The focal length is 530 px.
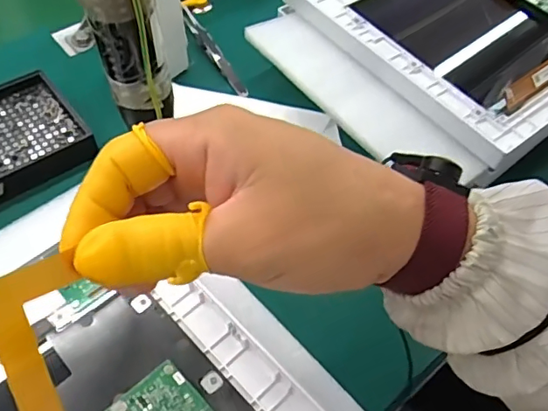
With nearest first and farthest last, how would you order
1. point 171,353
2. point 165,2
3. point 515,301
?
point 515,301 → point 171,353 → point 165,2

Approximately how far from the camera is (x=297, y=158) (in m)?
0.182

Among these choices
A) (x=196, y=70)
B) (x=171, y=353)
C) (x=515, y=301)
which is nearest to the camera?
(x=515, y=301)

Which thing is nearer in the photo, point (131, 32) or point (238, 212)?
point (238, 212)

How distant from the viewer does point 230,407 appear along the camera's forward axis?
0.304 meters

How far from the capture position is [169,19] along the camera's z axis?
1.455 feet

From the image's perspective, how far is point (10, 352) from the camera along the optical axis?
17.0cm

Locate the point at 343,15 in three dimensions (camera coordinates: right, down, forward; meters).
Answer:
(0.064, -0.173, 0.488)

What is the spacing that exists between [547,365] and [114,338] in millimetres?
242

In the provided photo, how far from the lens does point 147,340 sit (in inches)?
12.87

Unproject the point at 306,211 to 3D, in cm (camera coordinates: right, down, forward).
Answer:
(1.1, 0.2, 17.5)

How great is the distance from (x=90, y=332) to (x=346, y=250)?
0.210 m

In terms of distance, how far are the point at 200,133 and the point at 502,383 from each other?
178mm

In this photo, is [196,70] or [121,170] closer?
[121,170]

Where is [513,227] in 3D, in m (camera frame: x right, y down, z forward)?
(0.095, 0.009, 0.205)

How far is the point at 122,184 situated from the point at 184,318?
0.550 ft

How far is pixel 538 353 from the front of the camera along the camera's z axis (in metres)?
0.223

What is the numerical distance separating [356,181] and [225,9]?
47.2cm

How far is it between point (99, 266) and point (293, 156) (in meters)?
0.075

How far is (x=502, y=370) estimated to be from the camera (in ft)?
0.770

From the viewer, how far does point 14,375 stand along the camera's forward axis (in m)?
0.172

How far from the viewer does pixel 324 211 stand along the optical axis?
176mm

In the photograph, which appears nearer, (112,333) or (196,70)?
(112,333)
